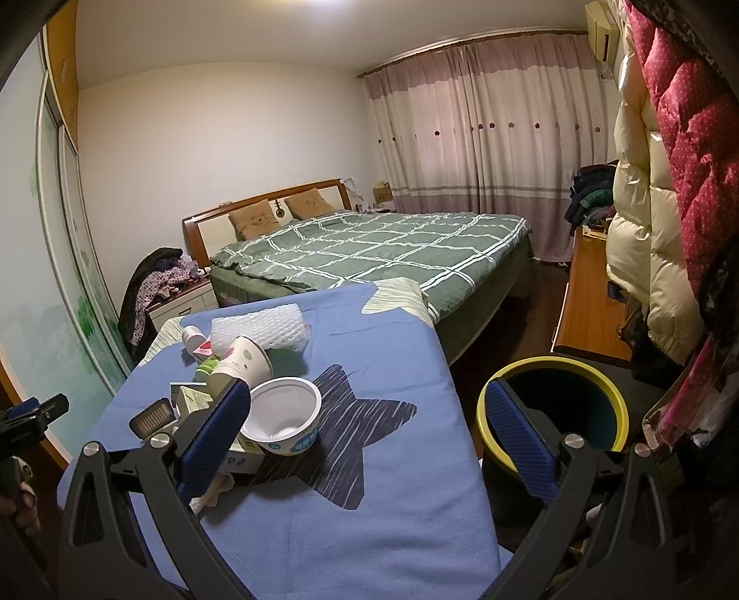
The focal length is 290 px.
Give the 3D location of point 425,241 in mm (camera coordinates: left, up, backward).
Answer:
(-351, 362, -1653)

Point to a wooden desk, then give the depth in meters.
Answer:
(591,296), 0.765 meters

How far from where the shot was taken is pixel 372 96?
3.117 metres

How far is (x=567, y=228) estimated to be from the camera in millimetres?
2240

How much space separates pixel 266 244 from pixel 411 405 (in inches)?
85.22

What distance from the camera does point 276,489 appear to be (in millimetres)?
229

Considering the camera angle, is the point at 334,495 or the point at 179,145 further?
the point at 179,145

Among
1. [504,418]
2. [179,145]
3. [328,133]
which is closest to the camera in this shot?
[504,418]

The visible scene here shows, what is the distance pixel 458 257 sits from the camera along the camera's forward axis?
1.291 m

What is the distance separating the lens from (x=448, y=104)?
2567mm

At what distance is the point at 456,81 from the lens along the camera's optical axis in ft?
7.738

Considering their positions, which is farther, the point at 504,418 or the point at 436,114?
the point at 436,114

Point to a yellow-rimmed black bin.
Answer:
(554, 411)

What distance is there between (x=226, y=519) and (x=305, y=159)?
328.9cm

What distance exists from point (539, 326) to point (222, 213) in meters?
2.817

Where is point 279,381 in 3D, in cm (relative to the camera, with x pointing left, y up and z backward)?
(10.2, -9.3, -31.2)

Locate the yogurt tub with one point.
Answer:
[282,416]

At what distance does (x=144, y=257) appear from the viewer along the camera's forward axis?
1892mm

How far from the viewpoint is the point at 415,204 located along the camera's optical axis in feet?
11.204

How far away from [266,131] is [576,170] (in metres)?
3.192
